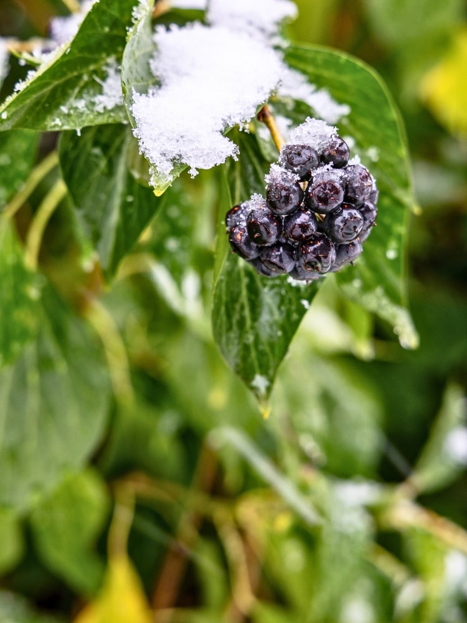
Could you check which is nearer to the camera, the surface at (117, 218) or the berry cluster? berry cluster
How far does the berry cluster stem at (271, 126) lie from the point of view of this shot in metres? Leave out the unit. 0.170
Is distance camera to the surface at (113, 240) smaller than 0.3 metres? yes
